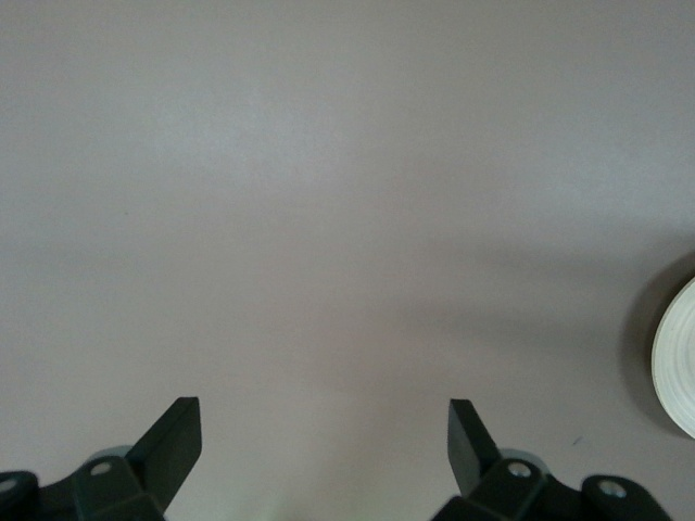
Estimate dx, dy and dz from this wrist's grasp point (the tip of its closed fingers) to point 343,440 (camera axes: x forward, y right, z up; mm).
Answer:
(487, -1, -209)

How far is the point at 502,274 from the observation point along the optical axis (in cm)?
59.1

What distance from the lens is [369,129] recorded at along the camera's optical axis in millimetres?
568

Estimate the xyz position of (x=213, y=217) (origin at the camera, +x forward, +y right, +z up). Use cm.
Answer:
(60.4, -19.8, 6.8)

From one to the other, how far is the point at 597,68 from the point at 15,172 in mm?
821

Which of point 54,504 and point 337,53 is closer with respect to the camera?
point 54,504

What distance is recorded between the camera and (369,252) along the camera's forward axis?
23.49 inches

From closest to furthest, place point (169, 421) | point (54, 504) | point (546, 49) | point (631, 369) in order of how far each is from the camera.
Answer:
point (54, 504)
point (169, 421)
point (546, 49)
point (631, 369)

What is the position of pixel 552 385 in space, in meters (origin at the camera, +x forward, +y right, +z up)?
(0.615, 0.296, -0.177)

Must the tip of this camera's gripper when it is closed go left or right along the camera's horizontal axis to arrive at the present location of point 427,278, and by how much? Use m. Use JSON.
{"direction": "right", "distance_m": 0.119}

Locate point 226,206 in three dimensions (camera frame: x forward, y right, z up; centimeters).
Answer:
(59.9, -17.8, 8.3)

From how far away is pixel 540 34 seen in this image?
1.758ft

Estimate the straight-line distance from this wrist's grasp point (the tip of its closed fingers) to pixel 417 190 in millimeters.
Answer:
456

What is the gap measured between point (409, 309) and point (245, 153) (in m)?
0.320

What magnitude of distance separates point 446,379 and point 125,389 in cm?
50.1

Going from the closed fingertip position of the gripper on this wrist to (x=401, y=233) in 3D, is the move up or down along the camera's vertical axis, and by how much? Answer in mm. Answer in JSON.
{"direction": "up", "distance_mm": 106}

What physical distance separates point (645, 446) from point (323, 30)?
0.754 meters

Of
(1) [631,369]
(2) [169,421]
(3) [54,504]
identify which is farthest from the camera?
(1) [631,369]

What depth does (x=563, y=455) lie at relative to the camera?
632mm

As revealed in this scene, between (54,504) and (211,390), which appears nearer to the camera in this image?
(54,504)

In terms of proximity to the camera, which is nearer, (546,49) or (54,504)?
(54,504)

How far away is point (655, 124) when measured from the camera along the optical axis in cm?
54.6

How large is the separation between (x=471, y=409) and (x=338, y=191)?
474mm

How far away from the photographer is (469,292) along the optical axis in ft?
1.962

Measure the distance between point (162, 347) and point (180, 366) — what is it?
0.040 metres

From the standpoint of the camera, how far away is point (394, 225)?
1.928 feet

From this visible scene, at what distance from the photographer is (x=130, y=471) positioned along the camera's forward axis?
0.105m
